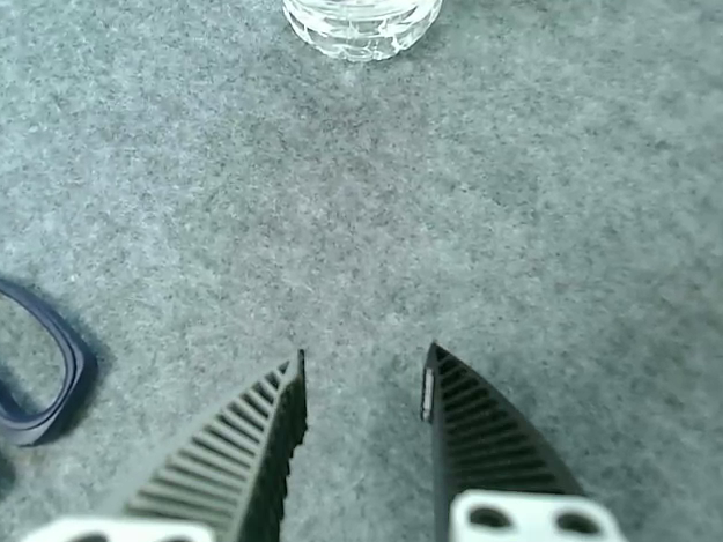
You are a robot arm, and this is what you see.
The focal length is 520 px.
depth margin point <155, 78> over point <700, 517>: 4.4cm
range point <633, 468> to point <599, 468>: 0.9cm
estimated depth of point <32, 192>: 17.9cm
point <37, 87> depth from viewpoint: 19.0cm
